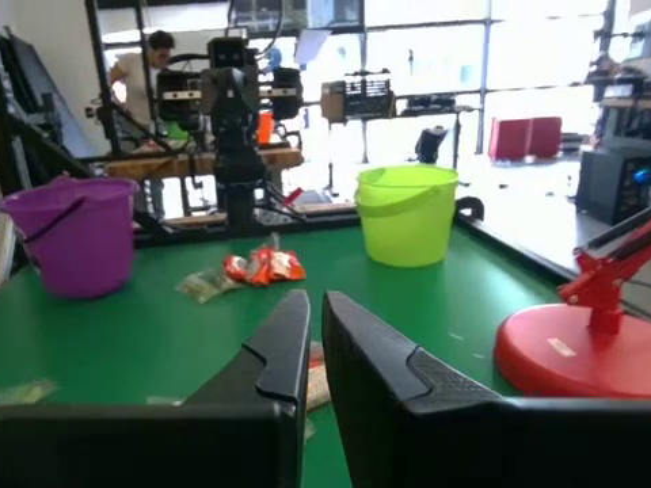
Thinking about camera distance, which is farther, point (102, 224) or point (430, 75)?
point (430, 75)

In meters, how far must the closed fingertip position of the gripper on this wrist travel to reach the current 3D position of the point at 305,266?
0.516

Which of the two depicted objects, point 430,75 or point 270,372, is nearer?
point 270,372

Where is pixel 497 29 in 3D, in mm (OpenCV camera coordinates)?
(1720, -2171, 4584)

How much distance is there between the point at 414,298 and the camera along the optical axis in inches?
20.56

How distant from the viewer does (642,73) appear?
3629 mm

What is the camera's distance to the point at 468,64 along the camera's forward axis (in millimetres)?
4673

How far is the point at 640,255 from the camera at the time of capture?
36.6 centimetres

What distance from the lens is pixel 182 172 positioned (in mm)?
1711

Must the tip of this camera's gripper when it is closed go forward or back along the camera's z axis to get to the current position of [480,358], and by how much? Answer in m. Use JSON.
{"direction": "forward", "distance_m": 0.299}

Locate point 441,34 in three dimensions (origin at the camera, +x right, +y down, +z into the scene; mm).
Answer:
(1165, -2126, 4562)

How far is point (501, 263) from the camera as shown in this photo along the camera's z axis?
2.008 feet

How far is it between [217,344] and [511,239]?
1.503 feet

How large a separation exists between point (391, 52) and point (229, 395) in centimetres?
497.8

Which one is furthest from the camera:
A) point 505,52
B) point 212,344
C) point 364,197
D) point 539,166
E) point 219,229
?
point 539,166

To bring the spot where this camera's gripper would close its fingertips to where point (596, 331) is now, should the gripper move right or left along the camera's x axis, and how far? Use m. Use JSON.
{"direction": "right", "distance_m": 0.226}

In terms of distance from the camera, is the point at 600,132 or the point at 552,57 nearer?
the point at 600,132

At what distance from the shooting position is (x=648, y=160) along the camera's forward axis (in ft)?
10.708

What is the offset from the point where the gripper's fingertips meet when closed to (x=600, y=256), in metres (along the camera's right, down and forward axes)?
(0.220, -0.008, 0.264)

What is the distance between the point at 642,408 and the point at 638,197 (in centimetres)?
398.1

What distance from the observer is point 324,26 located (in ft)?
14.623

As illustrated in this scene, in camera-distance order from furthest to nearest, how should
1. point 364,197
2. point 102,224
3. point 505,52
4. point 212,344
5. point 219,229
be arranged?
point 505,52 > point 219,229 > point 364,197 > point 102,224 > point 212,344

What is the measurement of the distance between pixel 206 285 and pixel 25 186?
37.3 centimetres

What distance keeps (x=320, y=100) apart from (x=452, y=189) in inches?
160.49

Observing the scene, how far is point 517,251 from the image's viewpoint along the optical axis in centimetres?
62.3

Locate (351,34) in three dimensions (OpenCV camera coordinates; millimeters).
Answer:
(261, -2140, 4516)

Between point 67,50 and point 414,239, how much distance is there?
4409 millimetres
